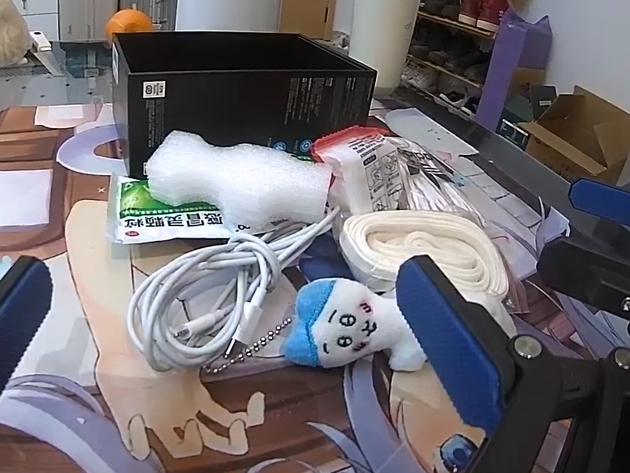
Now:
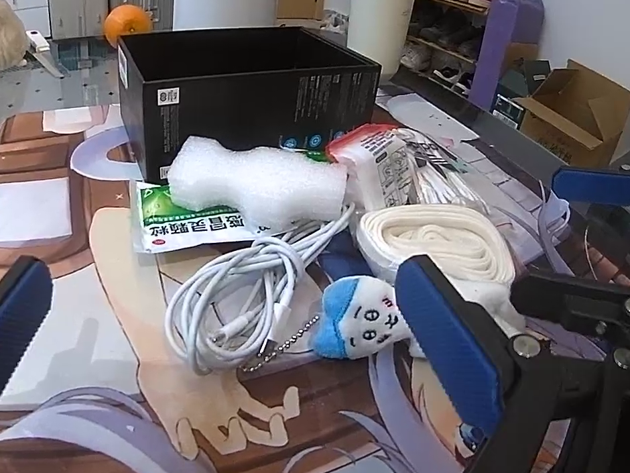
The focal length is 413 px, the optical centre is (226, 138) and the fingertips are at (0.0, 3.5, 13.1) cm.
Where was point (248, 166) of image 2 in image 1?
[230, 161]
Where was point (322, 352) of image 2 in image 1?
[293, 358]
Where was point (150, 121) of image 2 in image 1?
[134, 114]
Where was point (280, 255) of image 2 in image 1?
[255, 253]
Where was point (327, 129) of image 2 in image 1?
[318, 134]
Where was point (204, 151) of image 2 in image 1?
[186, 146]
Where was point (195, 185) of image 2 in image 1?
[173, 177]
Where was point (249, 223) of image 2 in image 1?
[228, 221]
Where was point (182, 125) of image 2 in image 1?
[167, 121]
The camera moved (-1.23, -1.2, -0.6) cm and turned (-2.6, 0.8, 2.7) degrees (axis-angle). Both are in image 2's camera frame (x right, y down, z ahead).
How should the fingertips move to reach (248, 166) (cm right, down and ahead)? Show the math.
Same point in image 1: (230, 161)
Lens distortion: small
With the camera's turn undone = (230, 161) rotated by (2.6, -0.8, -2.7) degrees = (225, 142)
Parallax in y = 142 − 166 = -24 px
Pixels from centre = 142 − 138 = 4 px
Depth = (focal length × move down − pixels from centre × move ahead) ÷ parallax = (413 × (-1.2) − 4 × (-0.6)) ÷ (-24) = (-495.6 − (-2.4)) ÷ (-24) = -493.2 ÷ (-24) = 20.6 cm
Right of the camera = (x − centre x) × depth ÷ focal length = (248 − 226) × 20.6 ÷ 413 = 1.1 cm
Down from the camera = (y − centre y) × depth ÷ focal length = (166 − 138) × 20.6 ÷ 413 = 1.4 cm
Offset = (right, down, depth) − fingertips = (1.1, 1.4, 20.6) − (0.0, 3.5, 13.1) = (1.1, -2.1, 7.5) cm
Would closing now pinch that exact spot? no
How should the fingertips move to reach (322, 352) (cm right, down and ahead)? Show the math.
Same point in image 1: (293, 358)
Lens distortion: too large to triangulate
Depth by eye ≈ 15.3 cm
Right of the camera ≈ 4.0 cm
Down from the camera ≈ 8.9 cm
Offset = (right, down, depth) − fingertips = (4.0, 8.9, 15.3) − (0.0, 3.5, 13.1) = (4.0, 5.4, 2.2) cm
Would closing now pinch that exact spot? no
